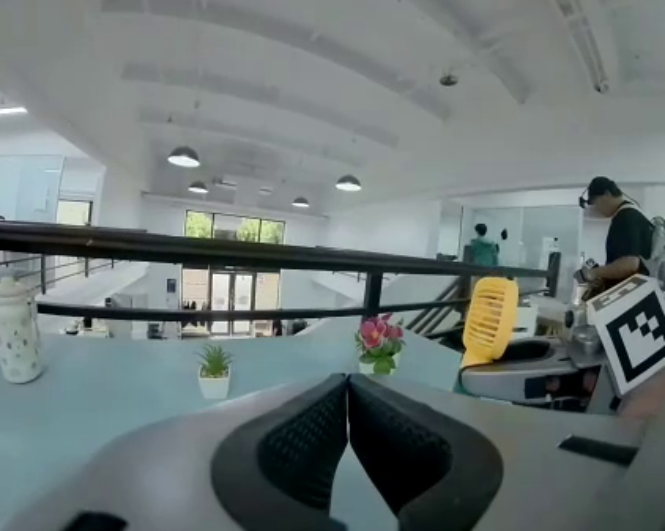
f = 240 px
How far does the camera sit from the point at [319, 281]? Answer in a sentence. -> The point at [319, 281] has a depth from the camera of 6.57m.
Of the point at [317, 134] and the point at [241, 84], which is a longer way from the camera? Answer in a sentence. -> Comparing the point at [317, 134] with the point at [241, 84], the object at greater depth is the point at [317, 134].
How much is the distance from the point at [317, 134] to the point at [241, 84]? Answer in a sentence. -> The distance separating the point at [317, 134] and the point at [241, 84] is roughly 1.82m.
Guess how far the point at [128, 366] is from the lens. Tell me briefly. -> The point at [128, 366] sits 0.38m from the camera.
What's the straight distance from the point at [226, 391] over to the point at [128, 366]? Answer in a sentence. -> Between the point at [226, 391] and the point at [128, 366], the distance is 0.23m.
What's the distance from my viewpoint to the point at [293, 278]? Answer in a sentence. -> From the viewpoint of this photo, the point at [293, 278] is 6.67m away.
which is nearer, the point at [289, 169] or the point at [226, 391]
Answer in a sentence. -> Checking the point at [289, 169] against the point at [226, 391], the one with less depth is the point at [226, 391].
